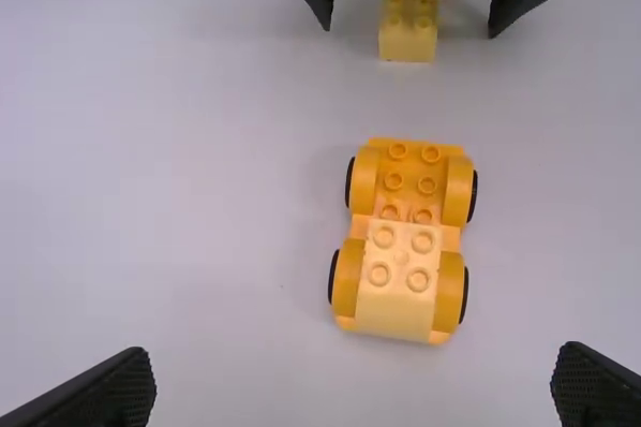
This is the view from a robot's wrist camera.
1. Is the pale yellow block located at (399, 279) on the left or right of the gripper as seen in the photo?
Looks like right.
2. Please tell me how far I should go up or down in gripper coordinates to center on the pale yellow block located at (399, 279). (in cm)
It's 2.5 centimetres down in the gripper's frame.
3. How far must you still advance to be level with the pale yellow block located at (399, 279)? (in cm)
7.1 centimetres from the fingertips.
